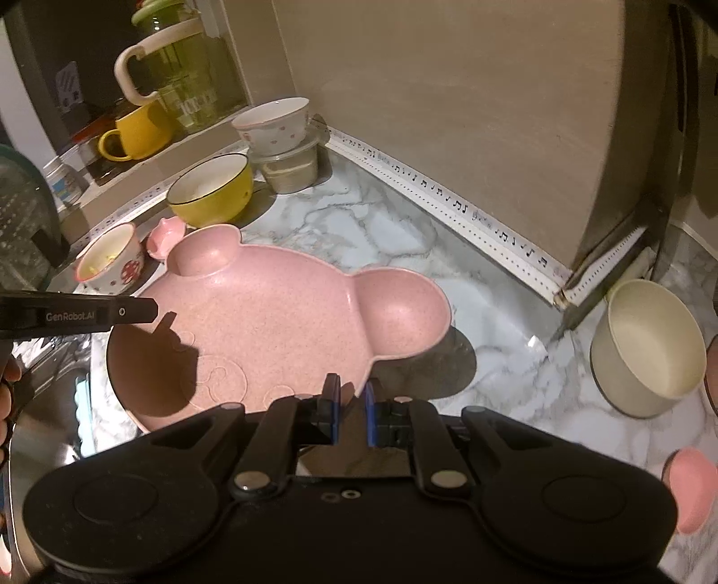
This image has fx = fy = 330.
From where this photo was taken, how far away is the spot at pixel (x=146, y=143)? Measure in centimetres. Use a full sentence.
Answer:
The spot at pixel (x=146, y=143) appears at a camera distance of 40.4 centimetres.
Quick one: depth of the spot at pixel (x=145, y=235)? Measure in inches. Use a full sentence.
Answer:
Relative to the camera, the spot at pixel (x=145, y=235) sits at a depth of 18.1 inches.
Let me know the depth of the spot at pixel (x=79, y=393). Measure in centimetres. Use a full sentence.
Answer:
Seen from the camera, the spot at pixel (x=79, y=393) lies at a depth of 34.1 centimetres.
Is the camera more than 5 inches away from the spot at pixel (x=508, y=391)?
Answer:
yes
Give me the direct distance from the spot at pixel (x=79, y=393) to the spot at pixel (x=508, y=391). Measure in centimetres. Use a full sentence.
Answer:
The distance of the spot at pixel (x=79, y=393) from the spot at pixel (x=508, y=391) is about 52.0 centimetres.
